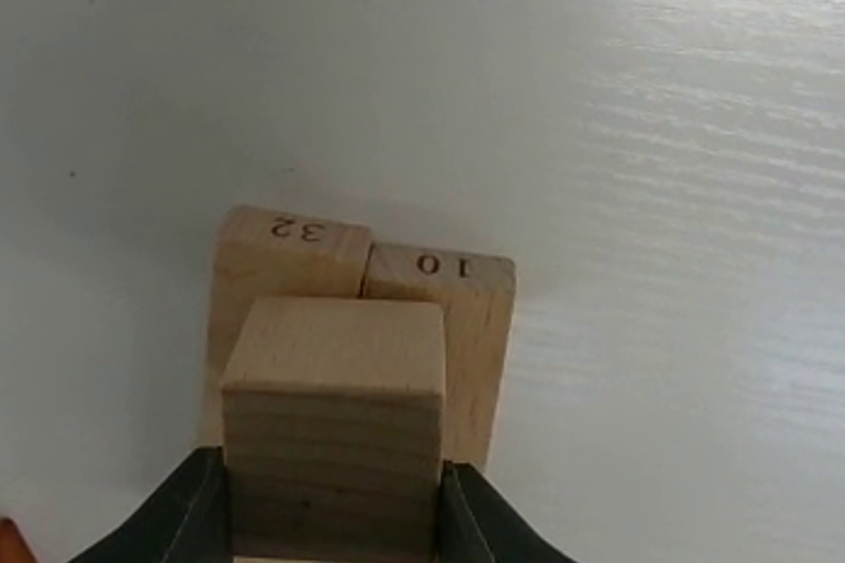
<question>How much left-right adjustment before the fingers are lined up with the pale tan cube at x=334, y=427, in millimetres?</question>
<answer>right 1</answer>
